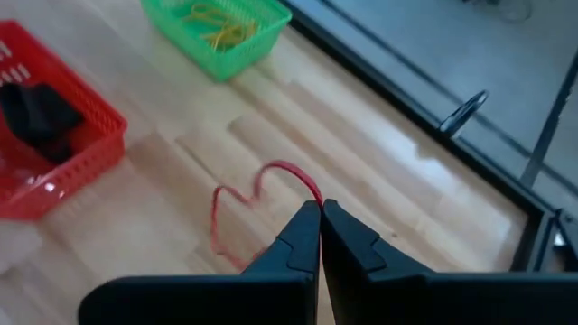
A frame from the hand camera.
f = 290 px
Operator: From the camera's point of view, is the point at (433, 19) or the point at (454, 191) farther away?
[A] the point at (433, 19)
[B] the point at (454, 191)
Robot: [A] the point at (433, 19)
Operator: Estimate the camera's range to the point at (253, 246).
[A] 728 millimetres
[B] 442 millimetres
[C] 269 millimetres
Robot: [C] 269 millimetres
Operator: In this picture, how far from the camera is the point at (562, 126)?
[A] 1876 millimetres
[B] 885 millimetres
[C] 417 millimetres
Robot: [A] 1876 millimetres
